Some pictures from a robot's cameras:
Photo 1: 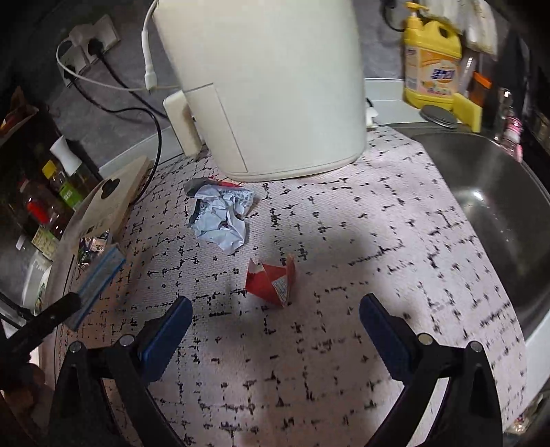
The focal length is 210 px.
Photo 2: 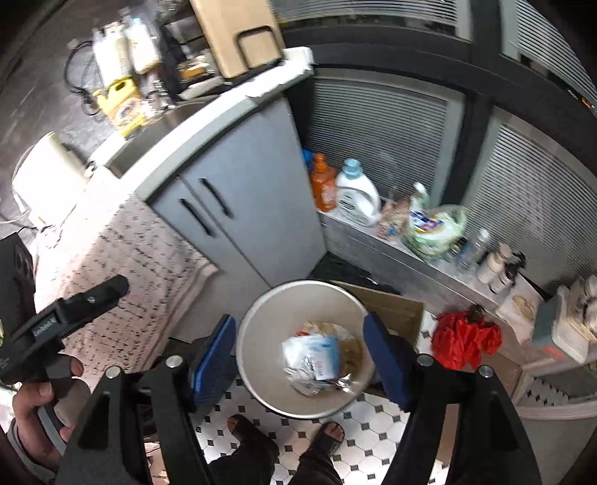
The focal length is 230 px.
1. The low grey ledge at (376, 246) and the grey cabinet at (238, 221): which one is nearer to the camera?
the grey cabinet
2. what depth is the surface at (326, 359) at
514 millimeters
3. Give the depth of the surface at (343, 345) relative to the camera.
523 millimeters
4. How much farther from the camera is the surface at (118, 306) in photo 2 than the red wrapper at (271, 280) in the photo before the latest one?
182 millimeters
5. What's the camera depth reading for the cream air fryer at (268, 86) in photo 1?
148 millimeters
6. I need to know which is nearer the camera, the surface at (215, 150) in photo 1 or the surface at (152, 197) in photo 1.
the surface at (215, 150) in photo 1
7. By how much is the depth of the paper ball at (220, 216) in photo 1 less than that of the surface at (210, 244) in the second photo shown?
354 millimeters
